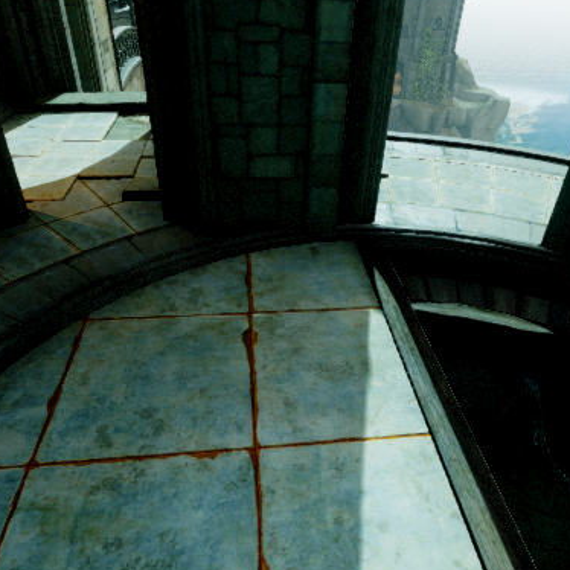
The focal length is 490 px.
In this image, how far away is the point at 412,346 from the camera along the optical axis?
4929mm

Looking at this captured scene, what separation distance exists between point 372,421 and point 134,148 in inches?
258

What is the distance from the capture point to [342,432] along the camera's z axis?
3877mm

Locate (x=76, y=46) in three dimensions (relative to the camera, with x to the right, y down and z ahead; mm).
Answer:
(-5618, -6505, 13456)

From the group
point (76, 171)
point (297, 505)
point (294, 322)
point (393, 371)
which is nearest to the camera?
point (297, 505)

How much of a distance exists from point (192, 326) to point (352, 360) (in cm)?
160

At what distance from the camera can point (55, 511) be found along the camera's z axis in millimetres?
3360

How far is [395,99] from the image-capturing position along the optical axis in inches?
1916

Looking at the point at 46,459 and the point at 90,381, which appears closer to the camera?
the point at 46,459

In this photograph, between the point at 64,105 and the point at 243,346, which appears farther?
the point at 64,105

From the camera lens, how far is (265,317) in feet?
16.4

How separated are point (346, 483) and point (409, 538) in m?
0.54

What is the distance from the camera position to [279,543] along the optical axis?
3.18 meters

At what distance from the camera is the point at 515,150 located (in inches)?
344

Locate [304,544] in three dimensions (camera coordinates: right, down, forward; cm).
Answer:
(13, 167, 317)

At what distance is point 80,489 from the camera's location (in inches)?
137

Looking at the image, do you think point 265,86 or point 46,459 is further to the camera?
point 265,86

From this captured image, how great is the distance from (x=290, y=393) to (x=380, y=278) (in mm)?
2292

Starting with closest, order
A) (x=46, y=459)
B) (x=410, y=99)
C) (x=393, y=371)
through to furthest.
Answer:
(x=46, y=459), (x=393, y=371), (x=410, y=99)

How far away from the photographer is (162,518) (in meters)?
3.32

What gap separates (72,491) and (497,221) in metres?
5.93

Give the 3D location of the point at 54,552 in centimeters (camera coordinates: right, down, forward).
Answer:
(-142, 166, 315)

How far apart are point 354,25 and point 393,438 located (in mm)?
3985
